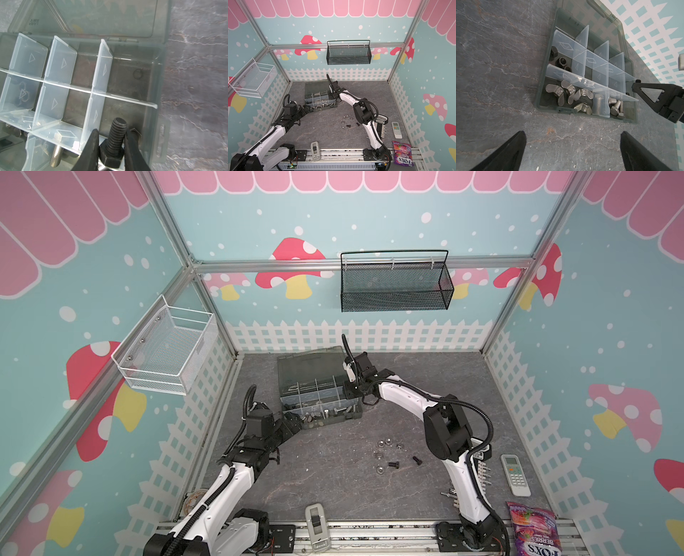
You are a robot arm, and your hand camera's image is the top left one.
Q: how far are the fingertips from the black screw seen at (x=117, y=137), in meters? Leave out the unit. 0.018
